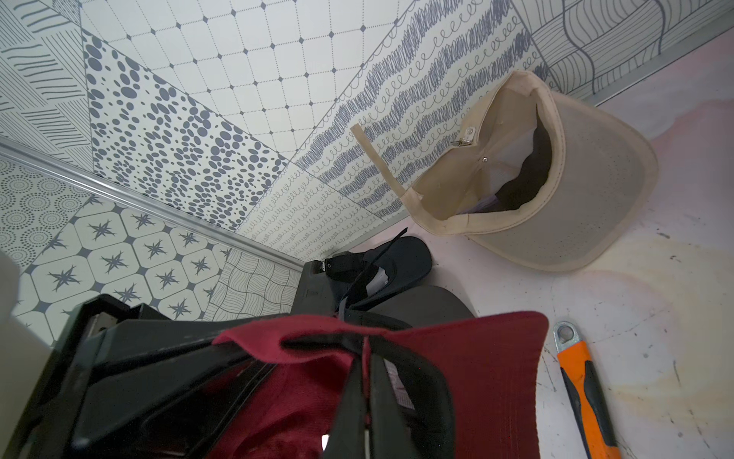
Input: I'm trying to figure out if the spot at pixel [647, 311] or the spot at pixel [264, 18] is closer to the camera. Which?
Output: the spot at pixel [647, 311]
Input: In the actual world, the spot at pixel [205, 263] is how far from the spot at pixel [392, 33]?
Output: 721mm
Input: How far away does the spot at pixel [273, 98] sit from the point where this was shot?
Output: 429mm
